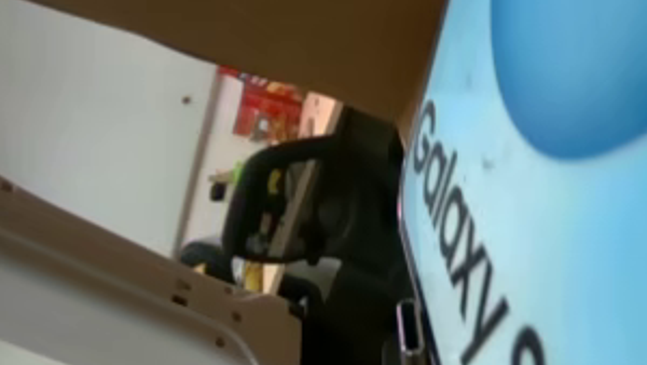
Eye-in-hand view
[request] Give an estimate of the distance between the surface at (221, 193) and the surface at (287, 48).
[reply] about 1.44 metres
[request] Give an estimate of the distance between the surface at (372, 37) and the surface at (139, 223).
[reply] about 1.66 metres
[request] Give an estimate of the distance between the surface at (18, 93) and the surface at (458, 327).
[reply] about 2.30 metres
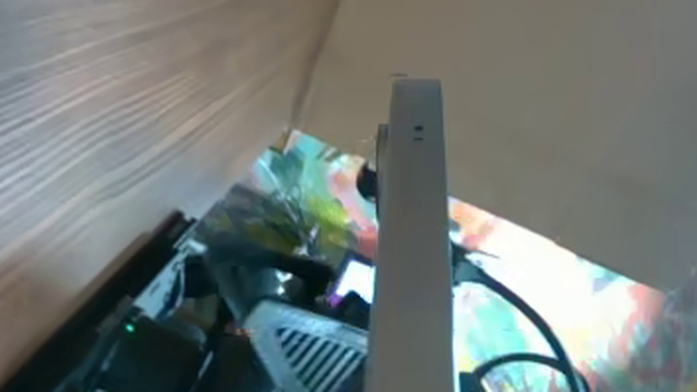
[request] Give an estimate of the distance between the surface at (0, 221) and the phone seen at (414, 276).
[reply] about 0.30 metres
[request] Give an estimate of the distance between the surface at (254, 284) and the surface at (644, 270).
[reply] about 0.79 metres
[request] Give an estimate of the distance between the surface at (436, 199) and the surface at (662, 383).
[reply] about 3.19 metres
